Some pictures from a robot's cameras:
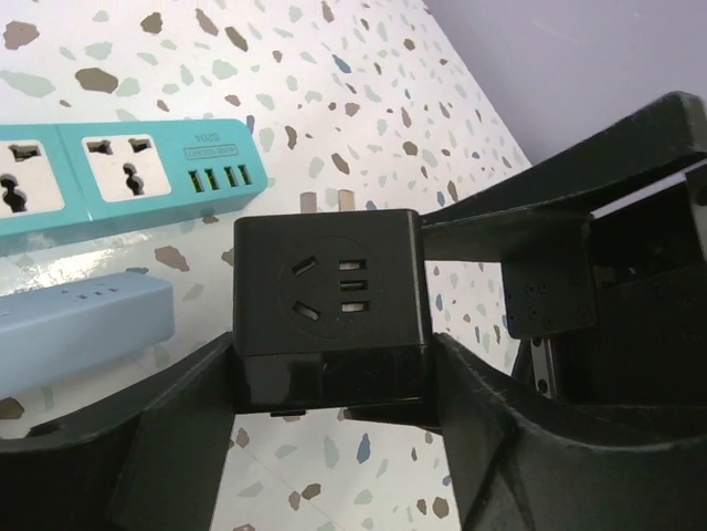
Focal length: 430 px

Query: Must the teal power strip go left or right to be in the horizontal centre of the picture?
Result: right
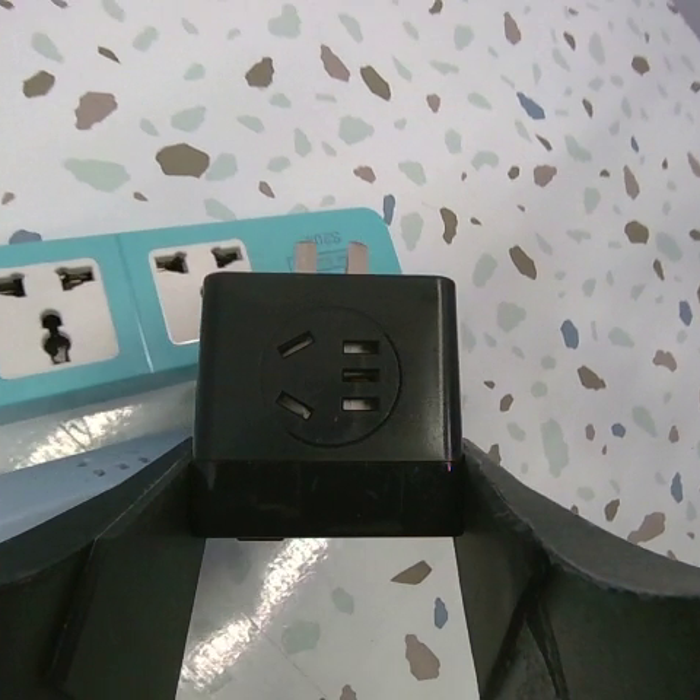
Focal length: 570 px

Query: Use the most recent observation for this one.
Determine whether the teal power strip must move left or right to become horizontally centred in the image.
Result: right
